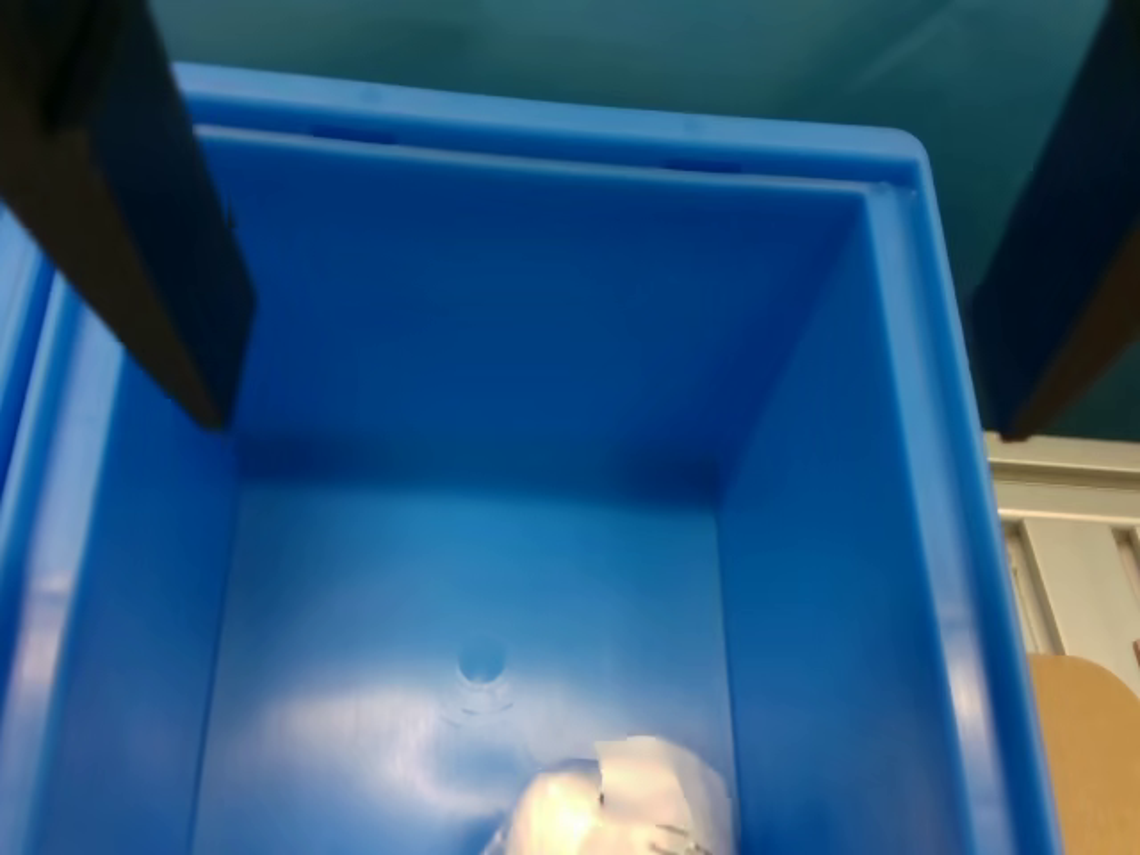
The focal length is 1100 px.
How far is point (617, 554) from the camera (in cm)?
30.2
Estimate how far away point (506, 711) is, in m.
0.278
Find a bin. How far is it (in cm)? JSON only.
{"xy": [599, 453], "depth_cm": 31.3}
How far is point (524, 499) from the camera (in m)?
0.305
